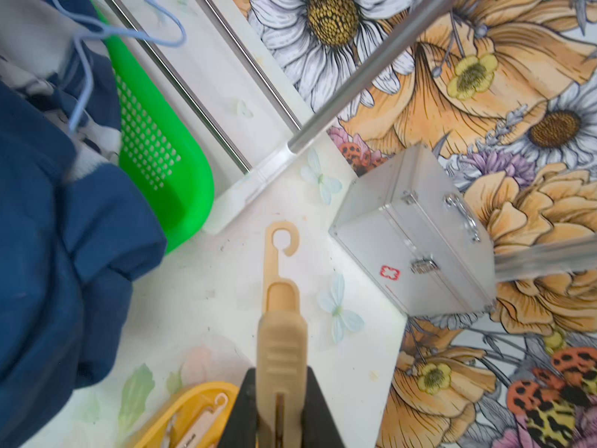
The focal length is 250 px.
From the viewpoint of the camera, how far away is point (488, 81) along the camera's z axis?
0.432 meters

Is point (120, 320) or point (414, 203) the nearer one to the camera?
point (120, 320)

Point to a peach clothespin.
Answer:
(279, 294)

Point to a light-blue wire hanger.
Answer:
(88, 84)

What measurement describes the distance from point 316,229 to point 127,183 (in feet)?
1.111

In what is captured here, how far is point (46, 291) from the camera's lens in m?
0.118

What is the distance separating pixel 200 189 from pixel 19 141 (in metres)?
0.130

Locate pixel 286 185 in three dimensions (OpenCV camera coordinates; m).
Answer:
(-0.024, -0.063, 0.455)

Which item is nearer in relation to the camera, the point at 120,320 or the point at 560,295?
the point at 120,320

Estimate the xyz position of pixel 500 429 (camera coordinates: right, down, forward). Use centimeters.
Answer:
(28.6, 27.3, 37.1)

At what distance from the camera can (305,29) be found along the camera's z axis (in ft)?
1.669

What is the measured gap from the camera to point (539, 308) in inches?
18.62

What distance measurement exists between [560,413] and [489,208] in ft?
1.046

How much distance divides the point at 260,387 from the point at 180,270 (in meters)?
0.266

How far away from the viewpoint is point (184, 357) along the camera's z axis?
27.0cm

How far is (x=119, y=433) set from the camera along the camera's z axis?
216mm

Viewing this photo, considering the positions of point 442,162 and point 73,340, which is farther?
point 442,162

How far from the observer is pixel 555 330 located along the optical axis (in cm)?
43.1

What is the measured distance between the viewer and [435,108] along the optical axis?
1.584 feet
